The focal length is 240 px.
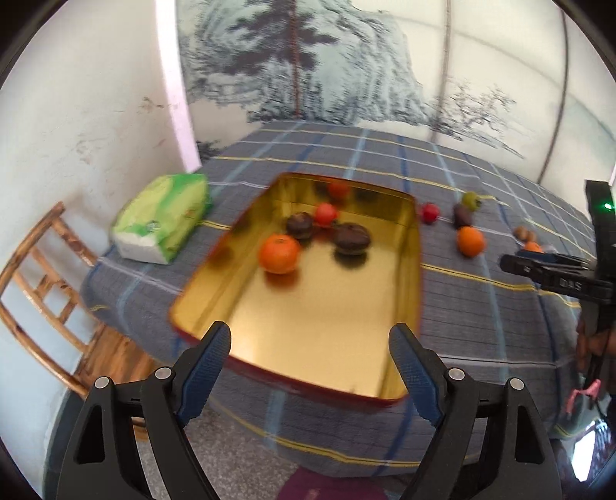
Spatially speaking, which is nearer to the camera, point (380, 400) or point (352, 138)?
point (380, 400)

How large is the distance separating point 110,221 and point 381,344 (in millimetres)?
968

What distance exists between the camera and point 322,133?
0.58 meters

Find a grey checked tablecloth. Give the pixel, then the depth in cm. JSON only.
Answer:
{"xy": [477, 308], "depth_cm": 20.7}

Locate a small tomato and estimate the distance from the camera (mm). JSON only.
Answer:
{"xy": [325, 214], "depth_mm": 270}

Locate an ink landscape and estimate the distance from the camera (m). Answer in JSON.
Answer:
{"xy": [327, 69], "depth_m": 0.589}

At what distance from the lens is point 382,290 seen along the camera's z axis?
0.23 m

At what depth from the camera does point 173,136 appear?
0.83m

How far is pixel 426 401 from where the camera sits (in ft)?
0.21

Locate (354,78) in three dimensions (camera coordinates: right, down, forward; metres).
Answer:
(0.148, -0.598, 0.595)

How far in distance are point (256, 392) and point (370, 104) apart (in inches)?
32.90

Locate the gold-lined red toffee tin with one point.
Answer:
(416, 269)

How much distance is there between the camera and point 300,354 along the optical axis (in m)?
0.18

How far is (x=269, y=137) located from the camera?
55.5 centimetres

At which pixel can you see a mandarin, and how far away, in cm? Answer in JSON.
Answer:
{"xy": [279, 254], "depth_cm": 21.9}

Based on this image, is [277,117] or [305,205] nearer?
[305,205]

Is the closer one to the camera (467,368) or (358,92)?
(467,368)

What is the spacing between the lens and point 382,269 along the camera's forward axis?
0.25 metres

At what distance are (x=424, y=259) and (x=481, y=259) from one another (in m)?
0.09

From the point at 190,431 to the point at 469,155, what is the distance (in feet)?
4.18

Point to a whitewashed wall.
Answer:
[77,115]

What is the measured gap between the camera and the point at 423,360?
76mm

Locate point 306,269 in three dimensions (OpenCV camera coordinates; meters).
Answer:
(-0.002, 0.009, 0.248)
